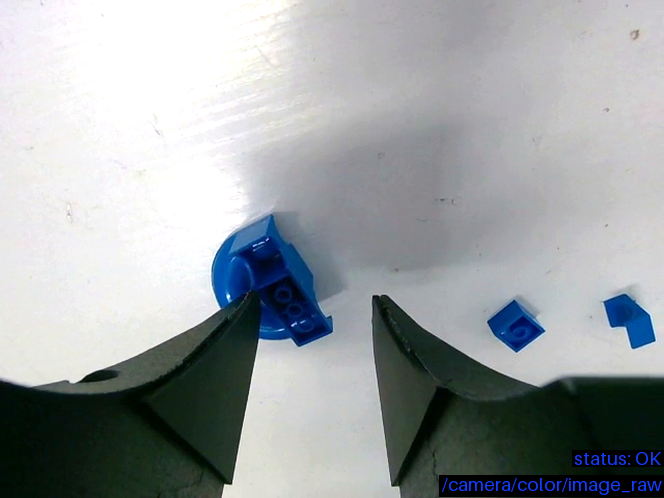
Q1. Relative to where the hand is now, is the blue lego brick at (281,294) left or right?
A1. left

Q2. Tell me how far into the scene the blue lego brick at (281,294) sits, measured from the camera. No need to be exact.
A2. 153 mm

